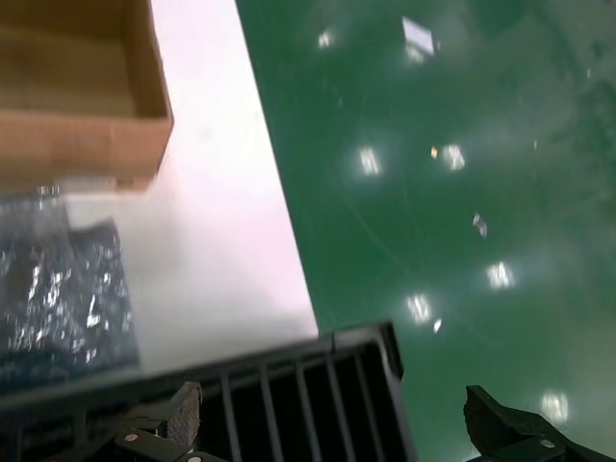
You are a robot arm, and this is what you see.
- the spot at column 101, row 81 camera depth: 51.0cm
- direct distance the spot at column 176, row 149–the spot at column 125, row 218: 12.8cm
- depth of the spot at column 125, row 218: 47.5cm
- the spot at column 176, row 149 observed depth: 54.0cm
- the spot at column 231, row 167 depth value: 57.6cm
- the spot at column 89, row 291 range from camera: 38.6cm
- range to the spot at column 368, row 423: 40.9cm
